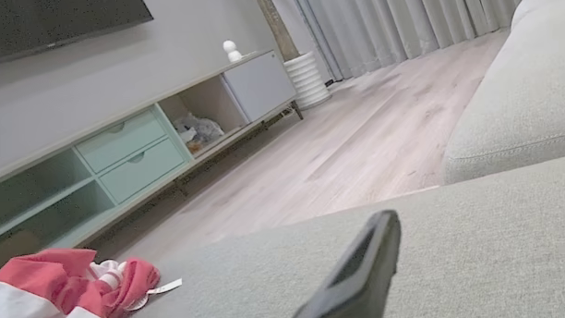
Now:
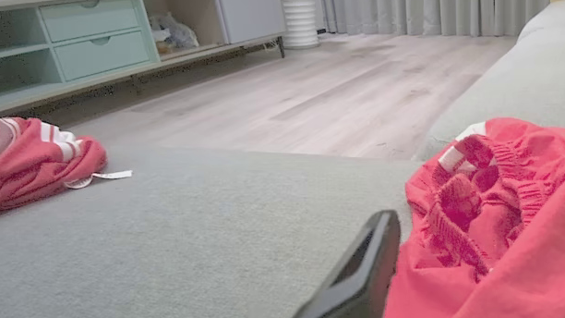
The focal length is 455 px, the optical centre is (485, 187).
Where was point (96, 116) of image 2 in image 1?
[154, 226]
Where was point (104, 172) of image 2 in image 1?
[158, 286]
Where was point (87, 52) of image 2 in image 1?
[128, 172]
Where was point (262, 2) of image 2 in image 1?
[267, 74]
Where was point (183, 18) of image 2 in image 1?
[202, 113]
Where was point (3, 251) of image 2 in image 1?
out of view
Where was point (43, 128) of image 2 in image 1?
[95, 263]
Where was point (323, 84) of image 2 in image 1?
[344, 132]
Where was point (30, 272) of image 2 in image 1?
out of view
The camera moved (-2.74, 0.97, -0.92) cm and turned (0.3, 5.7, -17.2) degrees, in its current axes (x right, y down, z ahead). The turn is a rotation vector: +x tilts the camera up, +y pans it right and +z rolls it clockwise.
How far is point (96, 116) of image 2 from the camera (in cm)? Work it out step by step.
Same point in image 1: (154, 226)
Lens distortion: too large to triangulate
Estimated depth ≈ 195.2 cm
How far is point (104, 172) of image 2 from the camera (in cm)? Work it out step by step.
Same point in image 1: (158, 286)
Lens distortion: too large to triangulate
Estimated depth ≈ 48.7 cm
